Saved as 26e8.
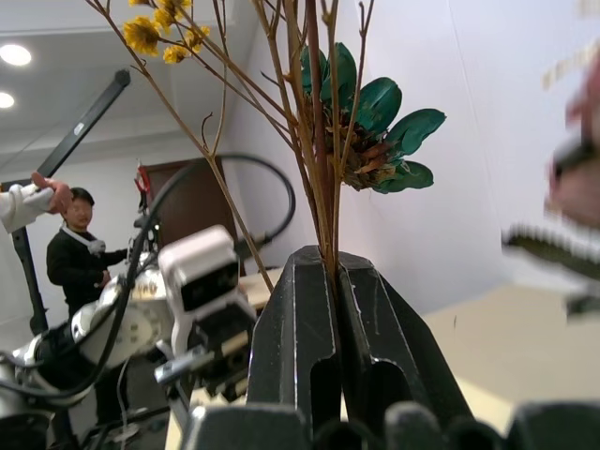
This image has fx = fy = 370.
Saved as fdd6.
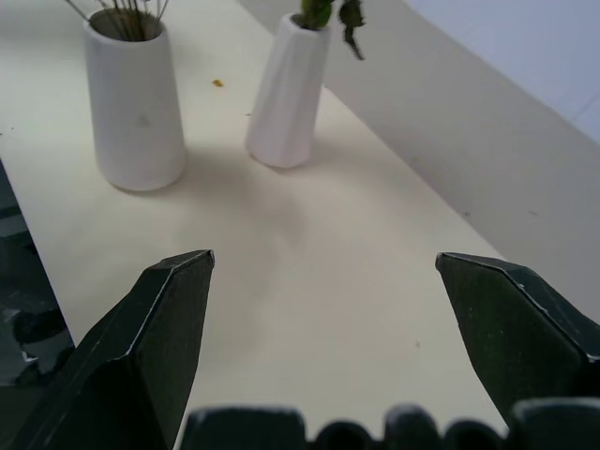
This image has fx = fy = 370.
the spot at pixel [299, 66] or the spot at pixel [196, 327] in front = the spot at pixel [196, 327]
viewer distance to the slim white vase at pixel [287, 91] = 356 millimeters
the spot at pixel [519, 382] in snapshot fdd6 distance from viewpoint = 69 millimeters
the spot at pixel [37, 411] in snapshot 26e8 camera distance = 311 millimeters
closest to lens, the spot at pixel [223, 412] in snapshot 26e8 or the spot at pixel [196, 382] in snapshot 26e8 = the spot at pixel [223, 412] in snapshot 26e8
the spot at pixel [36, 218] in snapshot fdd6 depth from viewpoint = 313 millimeters
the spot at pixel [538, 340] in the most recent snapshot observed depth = 65 millimeters
